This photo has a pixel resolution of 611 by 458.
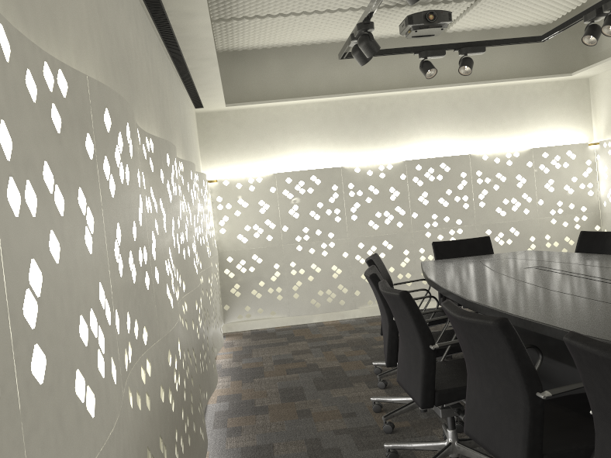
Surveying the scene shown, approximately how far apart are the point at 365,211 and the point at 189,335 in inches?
137

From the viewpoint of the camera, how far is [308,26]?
17.9ft

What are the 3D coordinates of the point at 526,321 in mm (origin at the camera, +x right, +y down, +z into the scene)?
(735, 308, 2300)

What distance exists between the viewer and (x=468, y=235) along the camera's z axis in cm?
635

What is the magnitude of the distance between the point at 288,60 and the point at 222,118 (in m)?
0.81

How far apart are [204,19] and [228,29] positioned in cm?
208

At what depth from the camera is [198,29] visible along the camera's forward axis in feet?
11.2

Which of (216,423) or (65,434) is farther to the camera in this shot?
(216,423)

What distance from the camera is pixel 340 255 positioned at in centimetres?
625

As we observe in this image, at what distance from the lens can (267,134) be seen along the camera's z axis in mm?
6291

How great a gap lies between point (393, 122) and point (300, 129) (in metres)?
0.87

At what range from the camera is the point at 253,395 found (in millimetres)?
4092

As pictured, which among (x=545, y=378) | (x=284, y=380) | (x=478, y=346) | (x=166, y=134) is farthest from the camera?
(x=284, y=380)

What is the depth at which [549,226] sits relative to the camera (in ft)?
21.0

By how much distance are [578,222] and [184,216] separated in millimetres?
4442

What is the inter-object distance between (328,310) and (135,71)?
401cm

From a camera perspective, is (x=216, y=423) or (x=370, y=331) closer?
(x=216, y=423)

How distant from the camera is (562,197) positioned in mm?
6420

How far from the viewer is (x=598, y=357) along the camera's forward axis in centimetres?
147

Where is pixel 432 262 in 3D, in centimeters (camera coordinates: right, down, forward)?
(81, 21, 440)

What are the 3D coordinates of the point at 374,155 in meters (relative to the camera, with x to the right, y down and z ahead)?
(0.64, -0.68, 6.38)

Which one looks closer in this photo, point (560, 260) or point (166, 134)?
point (166, 134)

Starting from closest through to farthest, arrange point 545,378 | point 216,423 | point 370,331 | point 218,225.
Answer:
point 545,378, point 216,423, point 370,331, point 218,225
